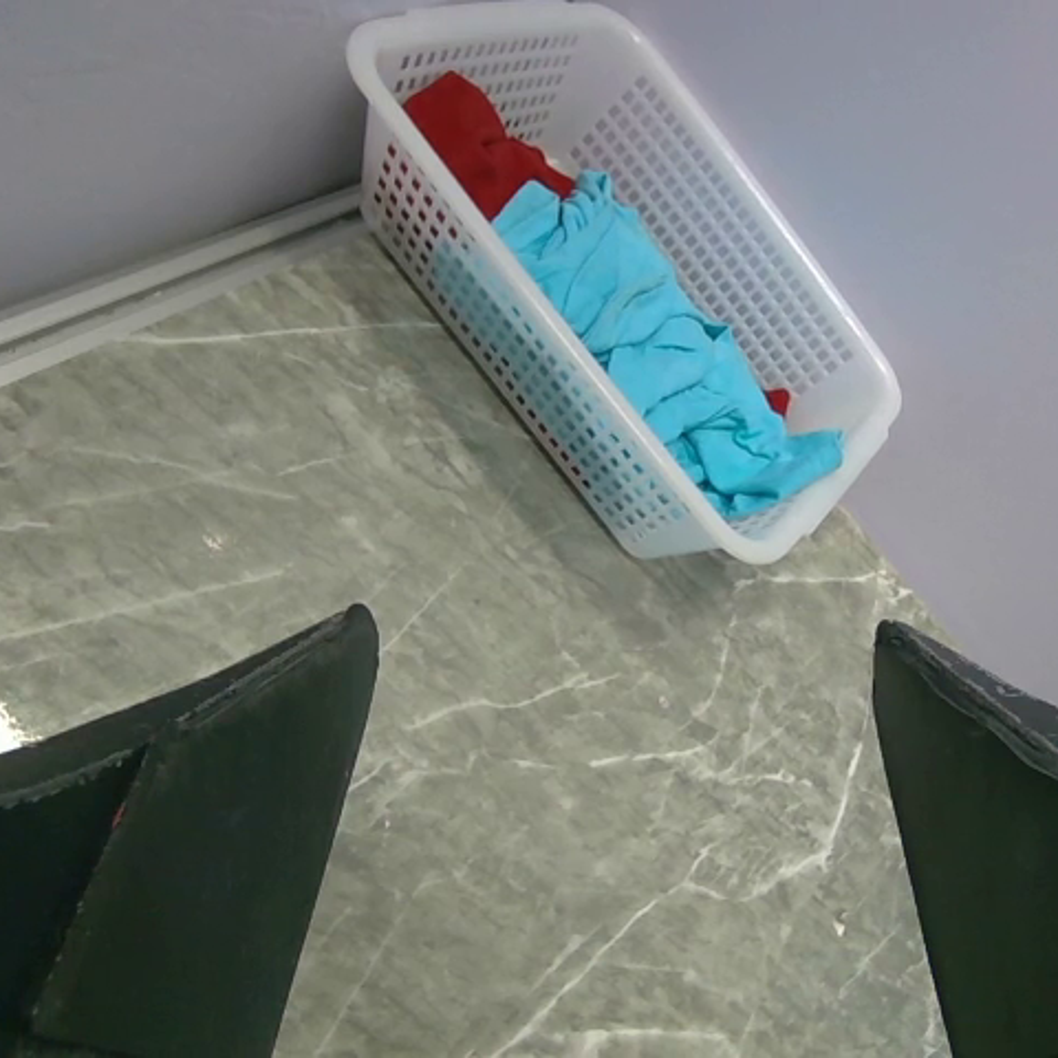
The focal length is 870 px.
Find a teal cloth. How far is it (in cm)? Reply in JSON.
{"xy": [587, 252], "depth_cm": 51.2}
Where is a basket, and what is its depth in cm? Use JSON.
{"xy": [578, 87], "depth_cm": 59.9}
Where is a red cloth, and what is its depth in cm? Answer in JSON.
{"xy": [461, 122], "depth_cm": 48.7}
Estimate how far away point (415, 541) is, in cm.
45.0
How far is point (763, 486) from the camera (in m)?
0.518
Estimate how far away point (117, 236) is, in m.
0.416
